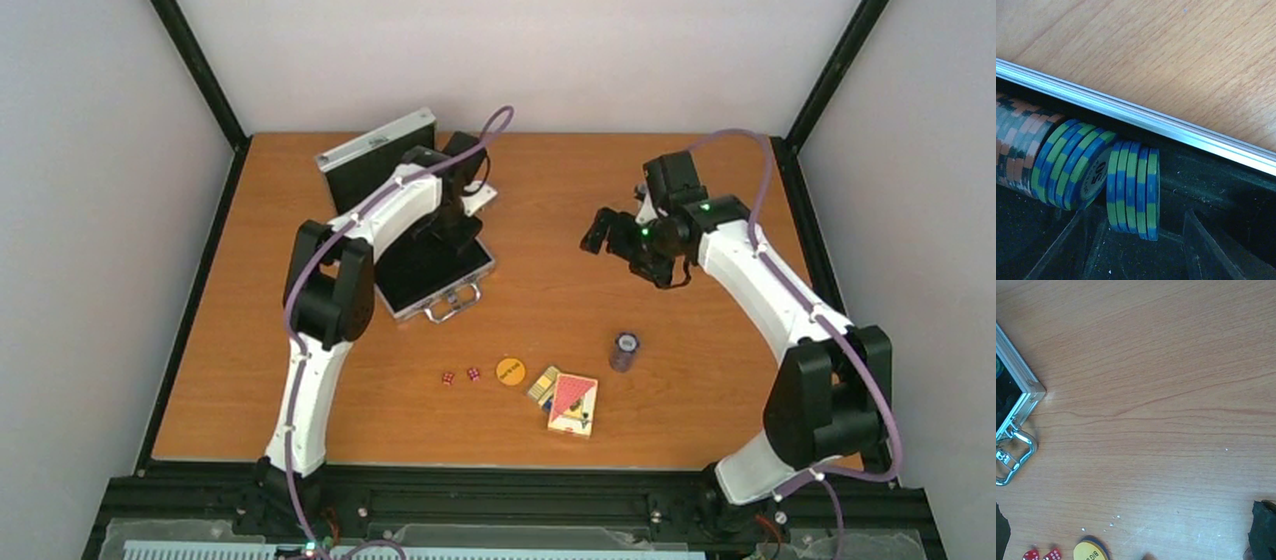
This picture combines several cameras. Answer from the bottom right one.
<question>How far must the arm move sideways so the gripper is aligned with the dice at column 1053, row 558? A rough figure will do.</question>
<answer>That's 4 in left.</answer>
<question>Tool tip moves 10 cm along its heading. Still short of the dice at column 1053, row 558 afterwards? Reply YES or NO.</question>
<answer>YES</answer>
